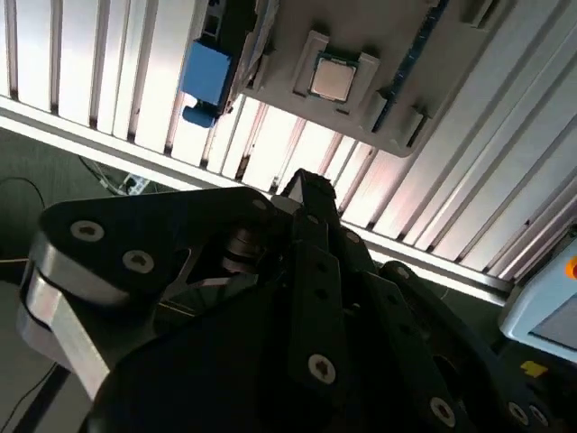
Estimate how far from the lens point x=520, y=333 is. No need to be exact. Approx. 43 cm
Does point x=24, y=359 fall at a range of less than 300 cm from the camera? Yes
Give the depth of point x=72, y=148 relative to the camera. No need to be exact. Approx. 38 cm
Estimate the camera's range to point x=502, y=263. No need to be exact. Approx. 43 cm
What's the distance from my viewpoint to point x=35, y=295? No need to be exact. Approx. 7 cm
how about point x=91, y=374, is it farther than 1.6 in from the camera Yes
